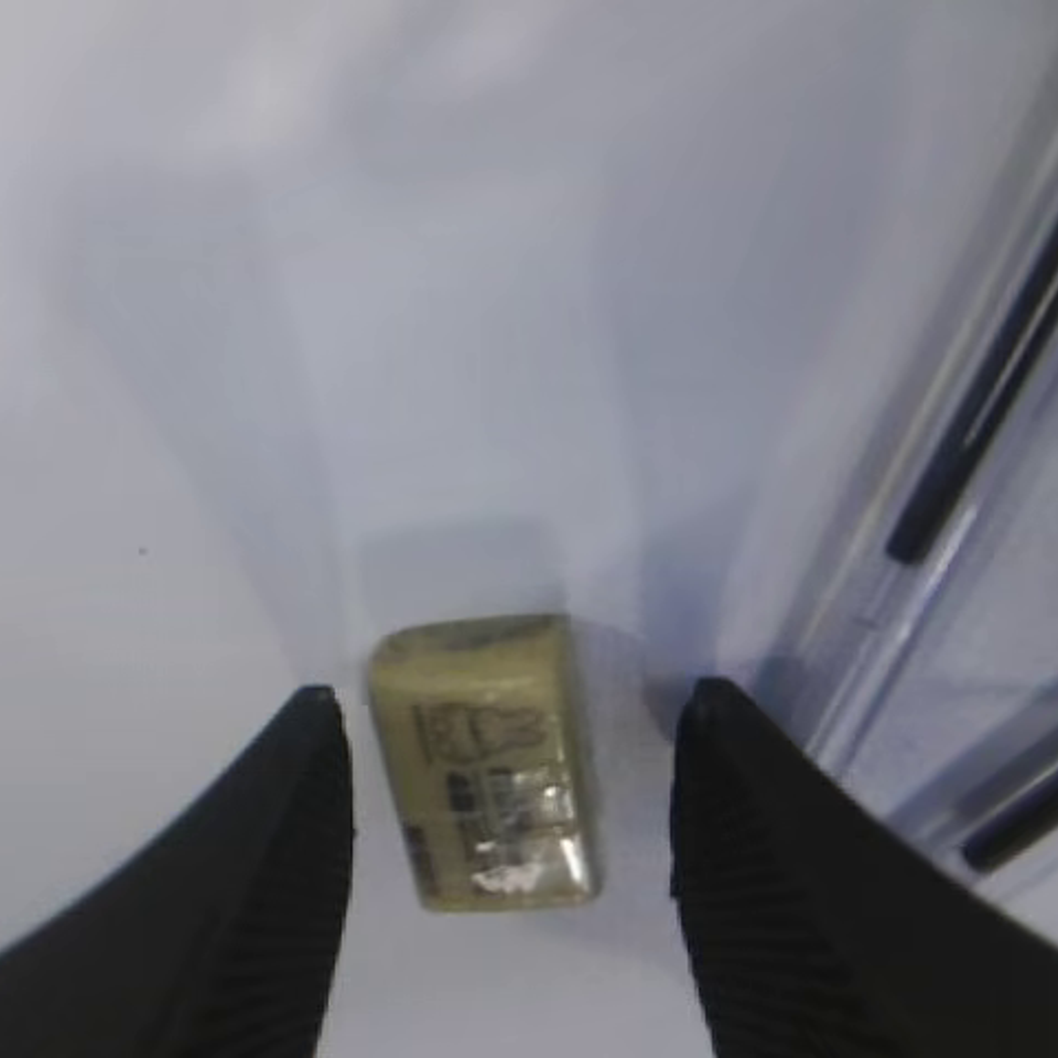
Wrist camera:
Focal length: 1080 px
> For my lab report, what is the width of the eraser (mm)?
23 mm
> How far is the pen from me, looking through this camera (mm)?
109 mm
> Before I go further, how long is the eraser (mm)?
33 mm
